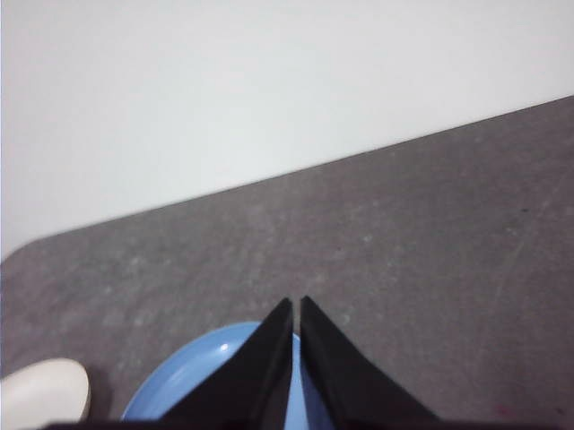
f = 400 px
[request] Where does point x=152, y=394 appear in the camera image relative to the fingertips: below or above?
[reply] below
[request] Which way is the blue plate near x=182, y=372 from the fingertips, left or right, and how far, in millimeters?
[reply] 118 millimeters to the left
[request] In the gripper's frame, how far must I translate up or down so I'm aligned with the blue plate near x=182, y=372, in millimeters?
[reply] 239 millimeters down
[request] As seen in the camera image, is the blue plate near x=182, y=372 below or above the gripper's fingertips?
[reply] below
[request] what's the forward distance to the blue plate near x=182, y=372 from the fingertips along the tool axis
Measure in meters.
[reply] approx. 0.235 meters
